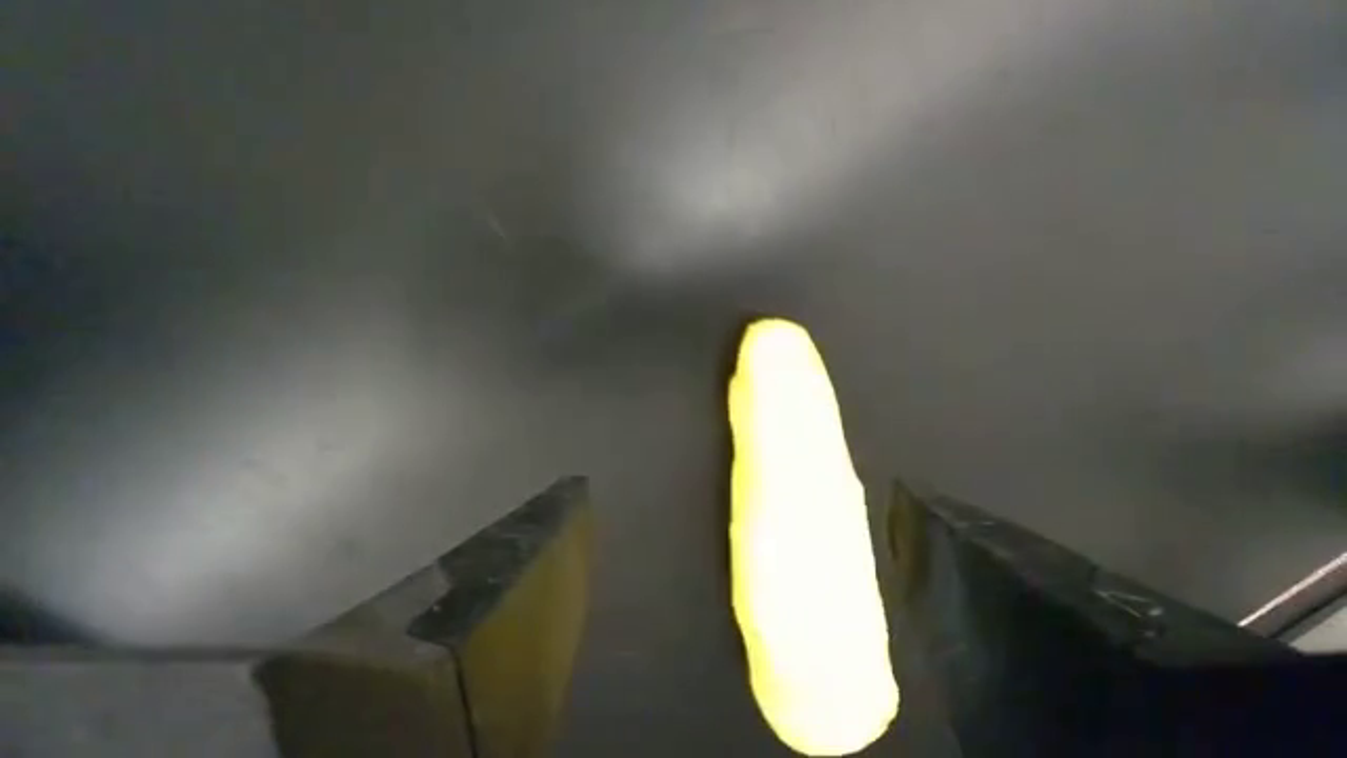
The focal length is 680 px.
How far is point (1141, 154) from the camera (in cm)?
19.4
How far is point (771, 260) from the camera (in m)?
0.19
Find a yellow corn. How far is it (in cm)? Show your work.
Pixel: (805, 552)
Edge pixels: (730, 549), (869, 525)
Size in the image = sqrt((869 - 730)^2 + (549 - 525)^2) = 141 px
Actual size: about 3.8 cm
Distance = focal length * actual size / size in the image = 680 * 3.8 / 141 = 18.3 cm
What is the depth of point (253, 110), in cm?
15.6
